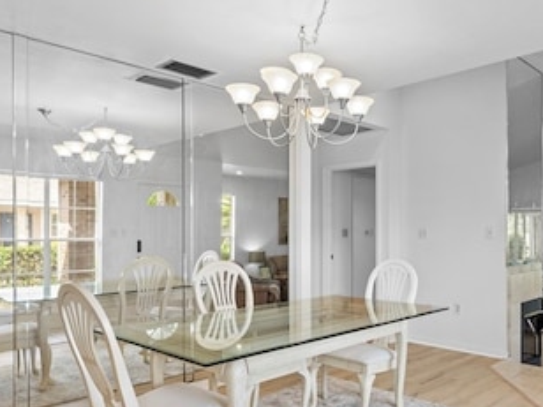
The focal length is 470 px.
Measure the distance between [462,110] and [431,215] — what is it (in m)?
1.16

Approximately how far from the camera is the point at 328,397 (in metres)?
3.33

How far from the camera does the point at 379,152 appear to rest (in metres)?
5.43

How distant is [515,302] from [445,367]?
1.03 m

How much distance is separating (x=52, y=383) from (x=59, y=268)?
2.47 ft

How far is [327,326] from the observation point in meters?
2.54

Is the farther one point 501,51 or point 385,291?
point 385,291

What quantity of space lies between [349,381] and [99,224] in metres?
2.24

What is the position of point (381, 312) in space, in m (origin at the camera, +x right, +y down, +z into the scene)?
(0.70, 0.69, 2.87)

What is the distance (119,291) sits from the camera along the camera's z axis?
3.68m

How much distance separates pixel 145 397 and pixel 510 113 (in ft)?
13.5

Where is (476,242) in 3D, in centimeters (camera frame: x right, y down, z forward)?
(212, 40, 455)

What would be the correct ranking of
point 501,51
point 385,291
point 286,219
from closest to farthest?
point 501,51, point 385,291, point 286,219

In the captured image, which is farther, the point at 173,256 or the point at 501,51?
the point at 173,256

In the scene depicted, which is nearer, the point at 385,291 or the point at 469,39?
the point at 469,39

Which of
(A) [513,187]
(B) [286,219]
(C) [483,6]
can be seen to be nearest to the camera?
(C) [483,6]

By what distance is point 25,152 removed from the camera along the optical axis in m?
3.37

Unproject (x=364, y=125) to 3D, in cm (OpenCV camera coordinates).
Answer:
(108, -86, 535)

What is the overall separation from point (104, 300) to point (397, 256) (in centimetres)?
308

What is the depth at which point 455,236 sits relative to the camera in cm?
474

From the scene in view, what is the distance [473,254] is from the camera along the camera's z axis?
4566 millimetres

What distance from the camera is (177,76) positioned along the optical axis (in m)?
3.98

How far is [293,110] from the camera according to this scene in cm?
379
